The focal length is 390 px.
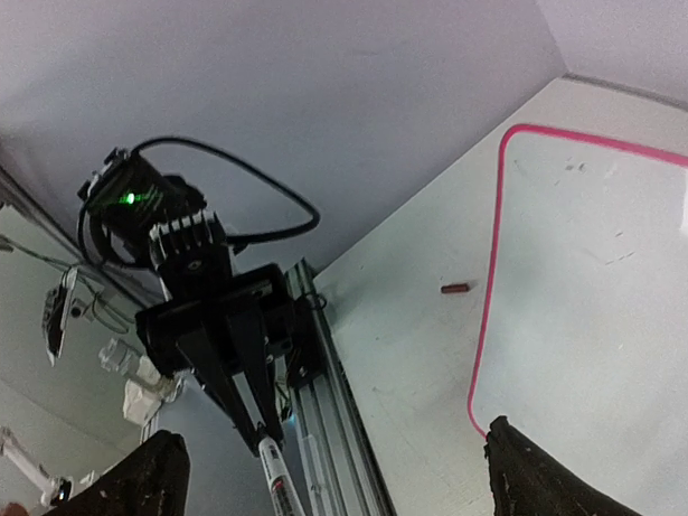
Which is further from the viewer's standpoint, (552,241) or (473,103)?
(473,103)

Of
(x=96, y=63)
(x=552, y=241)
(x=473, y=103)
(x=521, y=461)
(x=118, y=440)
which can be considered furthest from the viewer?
(x=118, y=440)

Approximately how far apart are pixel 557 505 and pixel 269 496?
54.0cm

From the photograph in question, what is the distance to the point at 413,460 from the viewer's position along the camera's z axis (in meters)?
0.41

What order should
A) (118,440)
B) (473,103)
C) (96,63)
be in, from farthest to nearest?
1. (118,440)
2. (473,103)
3. (96,63)

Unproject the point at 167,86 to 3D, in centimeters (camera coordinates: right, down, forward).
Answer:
(-30.2, -29.6, 57.1)

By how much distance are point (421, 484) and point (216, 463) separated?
401 mm

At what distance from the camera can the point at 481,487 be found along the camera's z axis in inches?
13.18

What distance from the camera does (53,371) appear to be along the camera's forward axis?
1.09 m

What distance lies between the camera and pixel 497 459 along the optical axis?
9.2 centimetres

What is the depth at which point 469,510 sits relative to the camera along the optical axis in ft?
1.06

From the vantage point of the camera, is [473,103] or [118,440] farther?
[118,440]

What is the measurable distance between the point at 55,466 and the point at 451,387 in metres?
1.95

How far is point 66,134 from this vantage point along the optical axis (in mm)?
552

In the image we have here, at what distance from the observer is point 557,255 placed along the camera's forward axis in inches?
9.35

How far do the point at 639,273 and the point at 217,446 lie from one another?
695mm

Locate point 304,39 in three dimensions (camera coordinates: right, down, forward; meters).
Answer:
(-0.066, -0.377, 0.592)

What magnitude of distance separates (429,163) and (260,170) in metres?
0.34

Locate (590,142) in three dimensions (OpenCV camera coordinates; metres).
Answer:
(0.149, -0.069, 0.193)

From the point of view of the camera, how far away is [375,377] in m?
0.53

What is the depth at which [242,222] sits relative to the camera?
0.73 metres

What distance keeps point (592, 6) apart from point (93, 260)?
1084 mm
